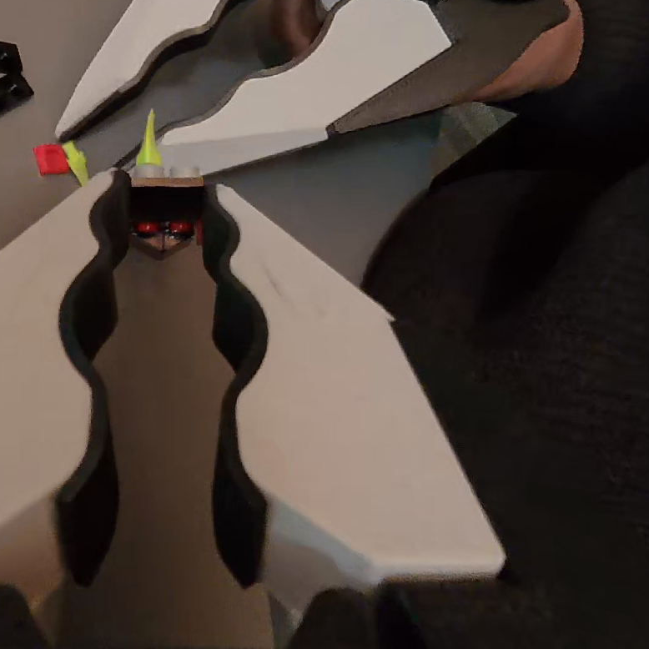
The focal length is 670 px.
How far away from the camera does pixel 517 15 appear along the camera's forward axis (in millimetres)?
187

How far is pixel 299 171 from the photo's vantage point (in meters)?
0.267

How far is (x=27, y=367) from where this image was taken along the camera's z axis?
80 mm

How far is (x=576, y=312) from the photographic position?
0.269 meters

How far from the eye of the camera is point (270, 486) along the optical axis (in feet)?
0.242

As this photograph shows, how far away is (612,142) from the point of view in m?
0.359

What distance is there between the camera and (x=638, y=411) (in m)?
0.243

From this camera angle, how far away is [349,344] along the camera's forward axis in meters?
0.094
